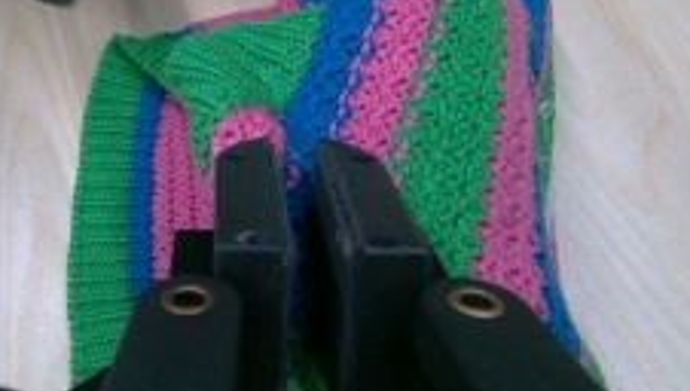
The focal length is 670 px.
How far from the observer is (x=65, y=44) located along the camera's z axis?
0.217 metres

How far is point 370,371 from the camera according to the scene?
0.080m

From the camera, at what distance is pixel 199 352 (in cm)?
6.1

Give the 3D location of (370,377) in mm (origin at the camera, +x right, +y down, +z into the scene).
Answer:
(3, 21, 80)

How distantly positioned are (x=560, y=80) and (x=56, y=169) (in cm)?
15.8

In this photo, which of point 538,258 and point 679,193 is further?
point 679,193

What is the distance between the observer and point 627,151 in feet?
0.673

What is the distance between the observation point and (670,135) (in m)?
0.208

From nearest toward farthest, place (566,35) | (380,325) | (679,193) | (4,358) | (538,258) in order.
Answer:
(380,325) < (538,258) < (4,358) < (679,193) < (566,35)

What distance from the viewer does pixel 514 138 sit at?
0.482 feet

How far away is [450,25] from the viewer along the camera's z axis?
157 mm

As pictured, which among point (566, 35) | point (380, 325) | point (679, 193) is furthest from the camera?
point (566, 35)

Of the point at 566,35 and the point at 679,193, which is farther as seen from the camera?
the point at 566,35

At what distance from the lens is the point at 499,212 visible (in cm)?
13.5

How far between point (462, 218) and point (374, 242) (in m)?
0.052

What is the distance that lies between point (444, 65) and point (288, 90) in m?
0.034

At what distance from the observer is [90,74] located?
0.694ft

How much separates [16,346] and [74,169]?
55 millimetres

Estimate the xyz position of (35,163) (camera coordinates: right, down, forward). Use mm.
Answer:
(-98, -10, 197)

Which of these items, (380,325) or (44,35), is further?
(44,35)

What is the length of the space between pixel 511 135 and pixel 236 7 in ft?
0.389

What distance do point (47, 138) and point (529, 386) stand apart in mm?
181

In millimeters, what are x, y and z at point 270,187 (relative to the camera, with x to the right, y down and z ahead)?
(-10, -1, 89)
